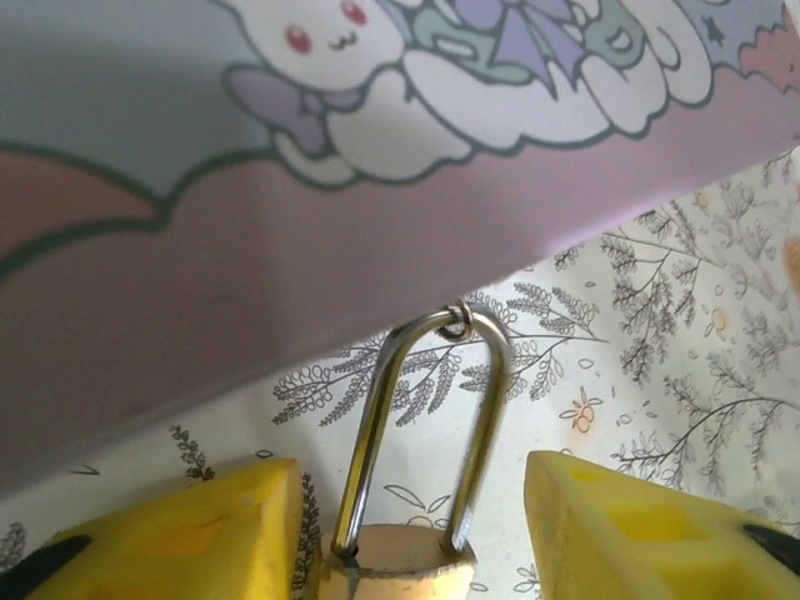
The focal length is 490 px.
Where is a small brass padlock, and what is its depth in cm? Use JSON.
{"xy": [373, 561], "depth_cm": 9.0}
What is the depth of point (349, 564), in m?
0.09
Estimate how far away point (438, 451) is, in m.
0.12
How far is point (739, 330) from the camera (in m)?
0.21
